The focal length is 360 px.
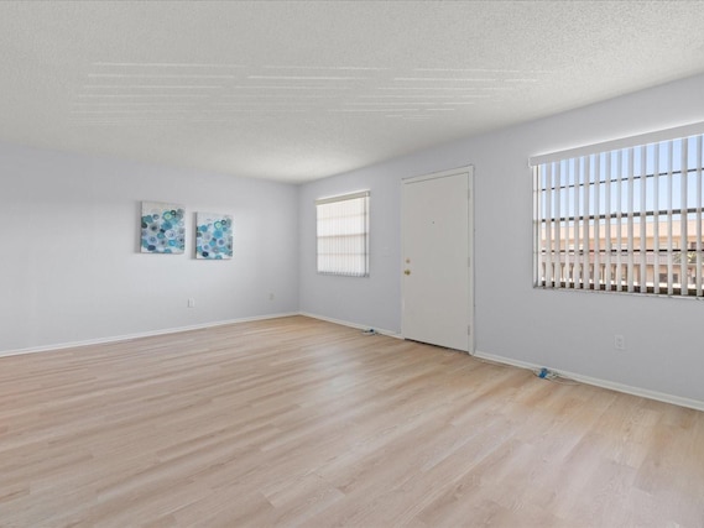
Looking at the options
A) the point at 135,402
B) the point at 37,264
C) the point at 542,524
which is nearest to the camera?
the point at 542,524

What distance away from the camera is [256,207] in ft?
20.9

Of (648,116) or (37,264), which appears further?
(37,264)

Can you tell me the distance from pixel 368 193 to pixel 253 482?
14.3 ft

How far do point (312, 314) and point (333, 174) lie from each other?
2.57 metres

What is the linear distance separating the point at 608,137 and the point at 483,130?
1.19 m

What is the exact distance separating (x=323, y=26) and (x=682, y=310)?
11.1ft

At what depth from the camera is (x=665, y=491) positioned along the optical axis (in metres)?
1.75

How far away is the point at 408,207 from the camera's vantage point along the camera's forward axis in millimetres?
4868

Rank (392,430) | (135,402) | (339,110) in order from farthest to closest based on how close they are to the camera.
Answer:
(339,110) > (135,402) > (392,430)

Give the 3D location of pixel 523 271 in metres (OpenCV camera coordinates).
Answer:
(1.80, 0.08, 3.72)

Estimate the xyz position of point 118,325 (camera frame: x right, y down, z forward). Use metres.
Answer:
(-3.27, 0.86, 5.03)

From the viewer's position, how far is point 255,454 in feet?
6.88

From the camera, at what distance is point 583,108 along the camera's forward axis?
330 cm

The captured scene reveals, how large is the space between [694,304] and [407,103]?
9.26ft

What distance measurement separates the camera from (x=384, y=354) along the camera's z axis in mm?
4204

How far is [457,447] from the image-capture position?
2.17 meters

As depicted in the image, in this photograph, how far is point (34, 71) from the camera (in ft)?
8.69

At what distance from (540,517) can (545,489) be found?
9.2 inches

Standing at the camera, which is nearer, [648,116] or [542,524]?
[542,524]

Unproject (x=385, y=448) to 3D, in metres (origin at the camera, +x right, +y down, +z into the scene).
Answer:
(0.20, 1.11, 2.16)

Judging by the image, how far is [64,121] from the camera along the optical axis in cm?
364
